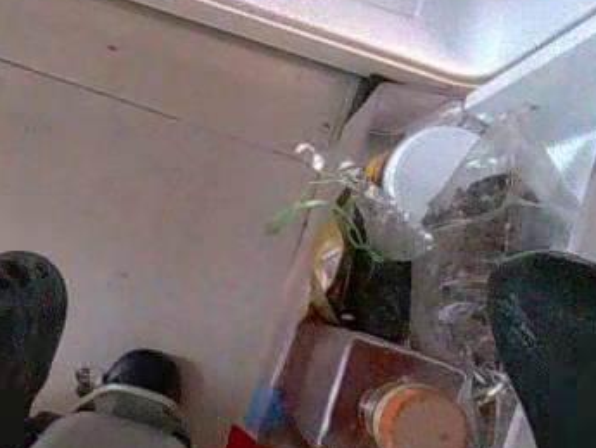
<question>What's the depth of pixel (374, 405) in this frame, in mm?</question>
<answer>The depth is 361 mm.</answer>
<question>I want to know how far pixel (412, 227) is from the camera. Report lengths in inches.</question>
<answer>About 17.8 in from the camera.</answer>
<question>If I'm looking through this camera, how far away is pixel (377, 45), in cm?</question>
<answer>Roughly 56.2 cm.</answer>
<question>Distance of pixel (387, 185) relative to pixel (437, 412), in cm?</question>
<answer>That's roughly 15.6 cm.</answer>
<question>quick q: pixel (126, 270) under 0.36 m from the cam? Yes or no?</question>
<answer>No.</answer>
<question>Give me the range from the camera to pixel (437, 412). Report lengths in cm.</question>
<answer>It's roughly 34.8 cm from the lens.</answer>
